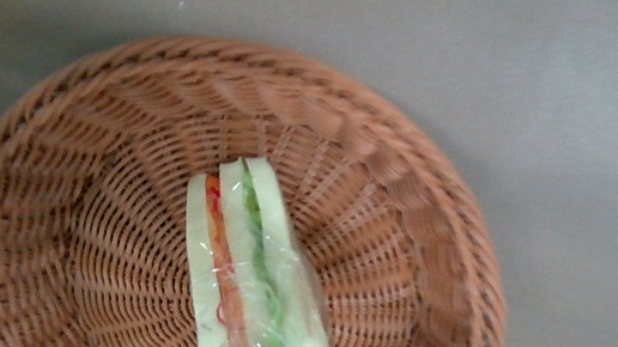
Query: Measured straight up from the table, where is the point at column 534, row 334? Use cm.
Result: Its height is 0 cm.
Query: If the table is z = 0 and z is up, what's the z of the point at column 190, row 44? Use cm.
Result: Its height is 5 cm.
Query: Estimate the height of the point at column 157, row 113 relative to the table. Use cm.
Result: It's 2 cm up.
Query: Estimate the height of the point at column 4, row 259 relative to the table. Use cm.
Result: It's 4 cm up.
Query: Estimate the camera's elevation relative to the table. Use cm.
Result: The camera is at 26 cm.
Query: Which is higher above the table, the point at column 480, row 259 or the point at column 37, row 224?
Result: It's the point at column 480, row 259.
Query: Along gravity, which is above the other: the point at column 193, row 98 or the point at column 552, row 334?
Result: It's the point at column 193, row 98.
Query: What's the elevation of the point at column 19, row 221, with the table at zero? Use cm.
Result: It's 3 cm up.
